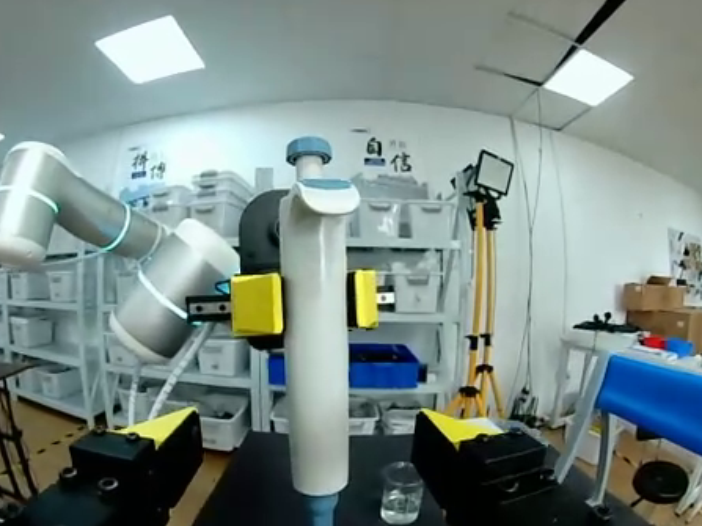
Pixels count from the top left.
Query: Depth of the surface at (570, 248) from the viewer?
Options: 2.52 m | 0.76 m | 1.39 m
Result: 2.52 m
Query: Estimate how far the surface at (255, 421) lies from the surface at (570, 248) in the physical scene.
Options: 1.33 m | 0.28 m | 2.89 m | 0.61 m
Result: 2.89 m
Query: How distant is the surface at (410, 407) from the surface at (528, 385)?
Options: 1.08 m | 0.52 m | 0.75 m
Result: 1.08 m
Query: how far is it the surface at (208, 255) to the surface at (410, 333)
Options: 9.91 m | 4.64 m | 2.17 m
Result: 2.17 m
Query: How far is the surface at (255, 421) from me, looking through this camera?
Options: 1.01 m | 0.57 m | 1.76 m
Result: 1.76 m
